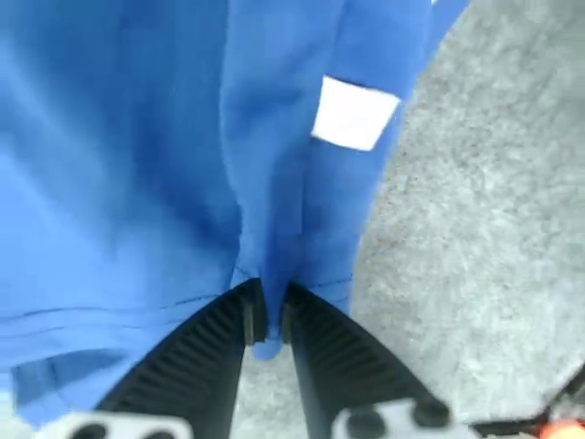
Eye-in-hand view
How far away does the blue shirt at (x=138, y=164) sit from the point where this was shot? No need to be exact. 12 cm.
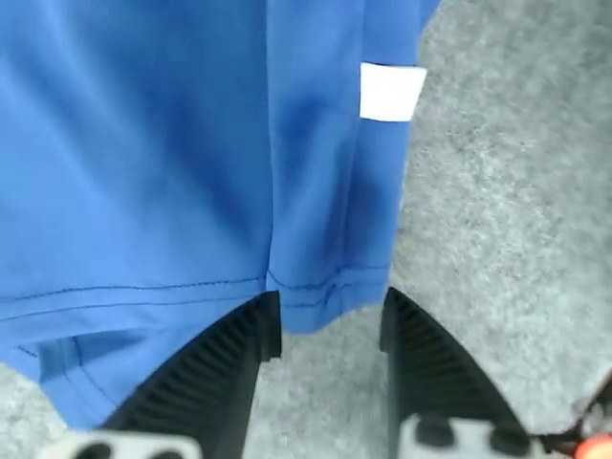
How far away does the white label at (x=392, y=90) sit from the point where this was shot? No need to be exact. 13 cm.
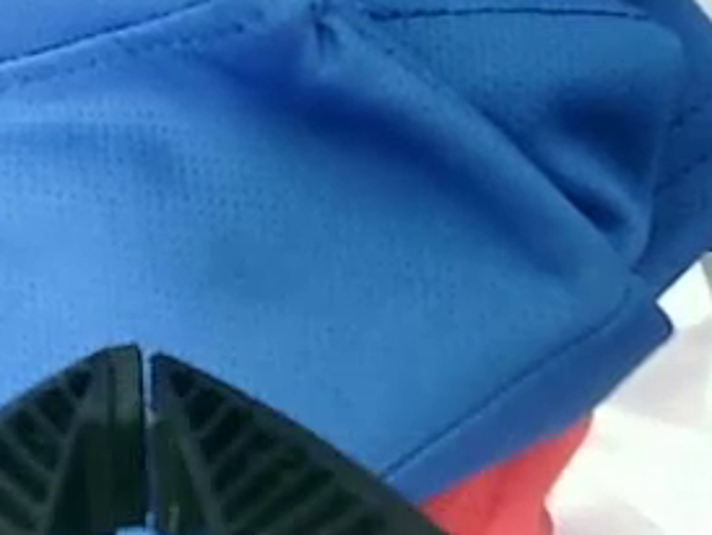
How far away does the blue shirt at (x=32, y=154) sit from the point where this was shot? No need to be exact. 14 cm.
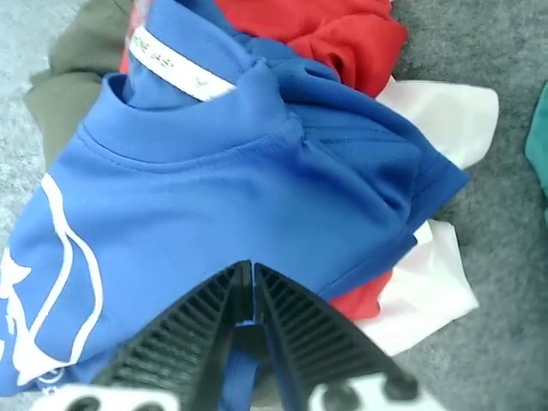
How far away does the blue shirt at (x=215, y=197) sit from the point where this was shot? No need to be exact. 14 cm.
